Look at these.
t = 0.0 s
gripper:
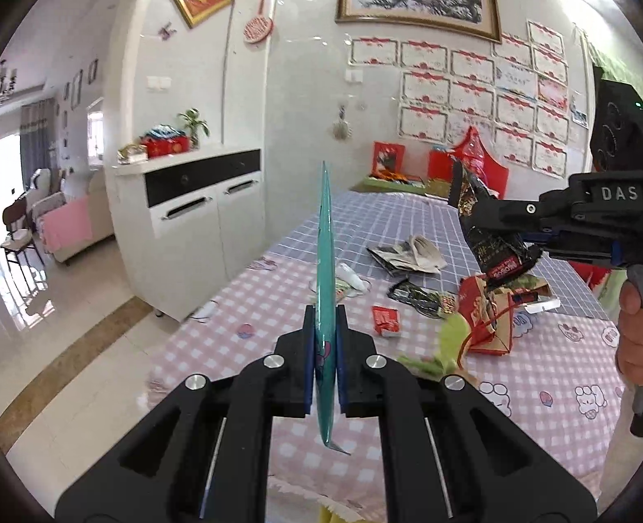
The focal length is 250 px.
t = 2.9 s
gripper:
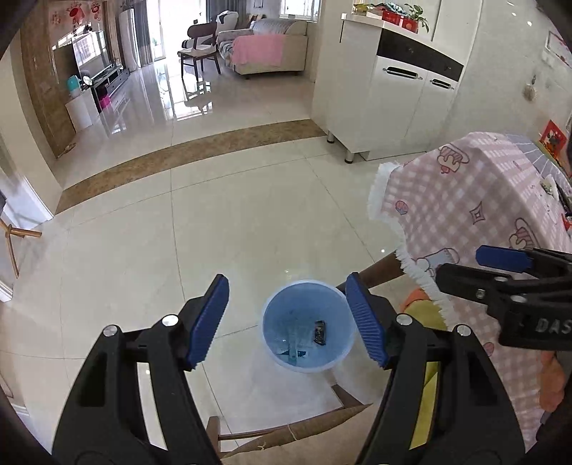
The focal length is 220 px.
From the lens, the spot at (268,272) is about 834 mm away.
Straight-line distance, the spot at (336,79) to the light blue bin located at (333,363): 1364 mm.
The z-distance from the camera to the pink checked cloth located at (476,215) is 206 mm.
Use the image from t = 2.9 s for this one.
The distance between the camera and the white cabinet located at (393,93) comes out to 939 mm.
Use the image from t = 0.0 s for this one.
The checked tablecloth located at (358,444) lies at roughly 182 mm from the camera.
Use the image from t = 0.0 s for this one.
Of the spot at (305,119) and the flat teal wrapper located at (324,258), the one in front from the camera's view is the flat teal wrapper located at (324,258).
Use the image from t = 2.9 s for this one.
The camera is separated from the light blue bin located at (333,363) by 438 mm.
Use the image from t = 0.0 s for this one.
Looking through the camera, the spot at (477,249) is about 137 mm away.
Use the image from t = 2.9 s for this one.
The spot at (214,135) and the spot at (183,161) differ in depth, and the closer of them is the spot at (183,161).
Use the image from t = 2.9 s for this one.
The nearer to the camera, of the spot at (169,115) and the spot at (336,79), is the spot at (336,79).
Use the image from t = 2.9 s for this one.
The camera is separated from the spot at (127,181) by 1081 mm.
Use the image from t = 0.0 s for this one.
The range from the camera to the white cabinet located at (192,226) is 1103 mm.
